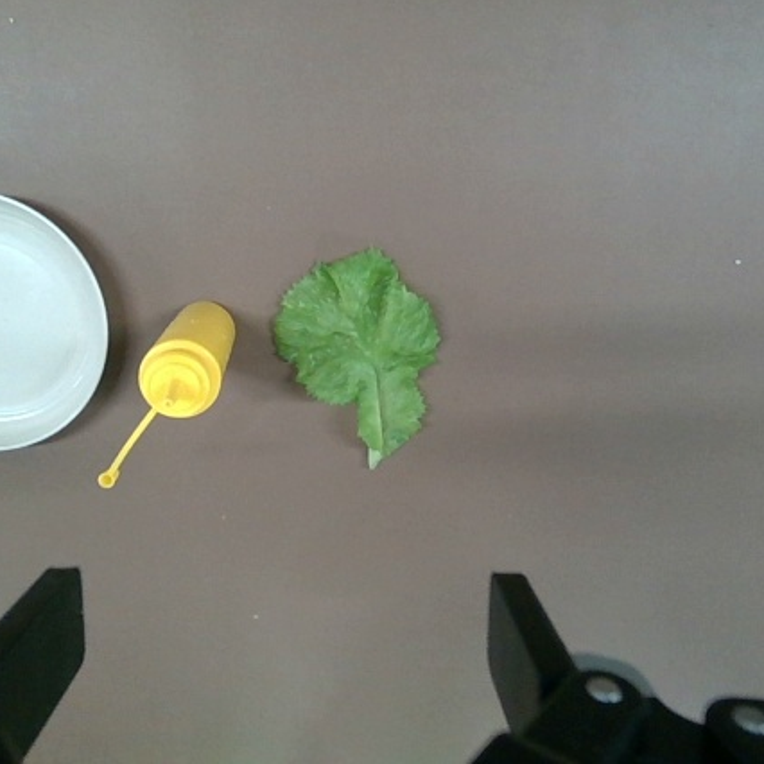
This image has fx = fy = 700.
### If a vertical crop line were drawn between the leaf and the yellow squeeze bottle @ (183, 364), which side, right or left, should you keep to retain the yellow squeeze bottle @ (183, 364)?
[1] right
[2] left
2

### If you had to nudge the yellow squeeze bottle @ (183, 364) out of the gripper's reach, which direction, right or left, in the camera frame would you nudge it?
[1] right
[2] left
2

